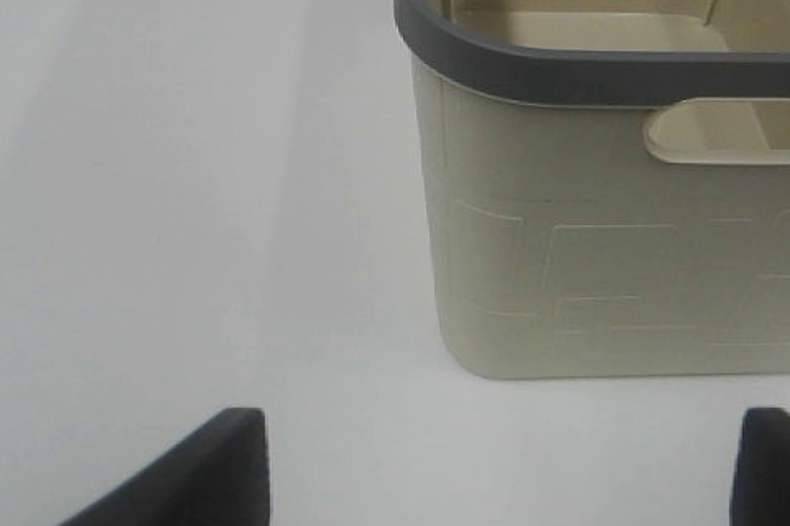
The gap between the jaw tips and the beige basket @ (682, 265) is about 20.8 cm.
